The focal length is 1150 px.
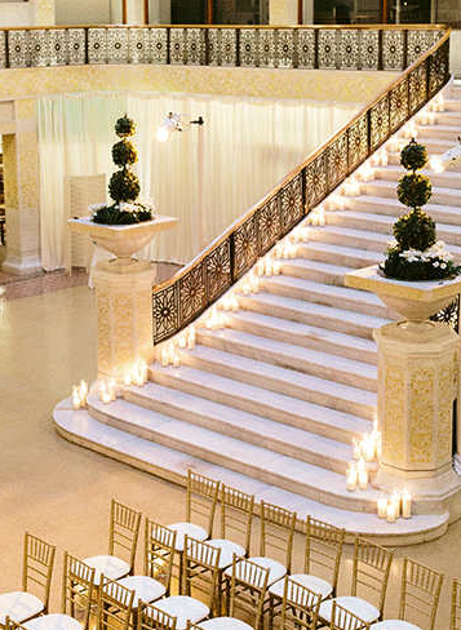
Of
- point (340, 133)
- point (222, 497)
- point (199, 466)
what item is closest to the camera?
point (222, 497)

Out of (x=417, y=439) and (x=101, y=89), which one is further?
(x=101, y=89)

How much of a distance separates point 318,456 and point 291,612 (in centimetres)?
285

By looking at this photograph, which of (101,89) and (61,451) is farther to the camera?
(101,89)

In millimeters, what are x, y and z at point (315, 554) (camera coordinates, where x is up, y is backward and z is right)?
(-1915, -9322, 681)

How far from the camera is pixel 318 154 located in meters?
13.9

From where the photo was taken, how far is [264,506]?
27.9ft

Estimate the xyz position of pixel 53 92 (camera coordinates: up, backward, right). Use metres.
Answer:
(3.78, -19.36, -3.00)

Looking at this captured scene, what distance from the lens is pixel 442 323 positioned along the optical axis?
9993mm

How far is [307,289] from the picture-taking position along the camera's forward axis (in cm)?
1283

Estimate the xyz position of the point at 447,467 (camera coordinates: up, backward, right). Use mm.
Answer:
(-1325, -10097, 1881)

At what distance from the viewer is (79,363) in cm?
1432

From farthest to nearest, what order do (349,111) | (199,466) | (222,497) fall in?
(349,111) → (199,466) → (222,497)

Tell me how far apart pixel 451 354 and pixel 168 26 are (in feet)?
36.7

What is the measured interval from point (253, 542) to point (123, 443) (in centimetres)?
228

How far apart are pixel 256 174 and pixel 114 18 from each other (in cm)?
563

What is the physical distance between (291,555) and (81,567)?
1682mm

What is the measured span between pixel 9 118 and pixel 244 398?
9322 mm

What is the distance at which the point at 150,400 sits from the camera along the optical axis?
39.4ft

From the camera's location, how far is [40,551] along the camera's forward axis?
8.60 m

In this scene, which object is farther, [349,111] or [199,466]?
[349,111]

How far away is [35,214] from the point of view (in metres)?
19.6

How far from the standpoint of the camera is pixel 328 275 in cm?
1292
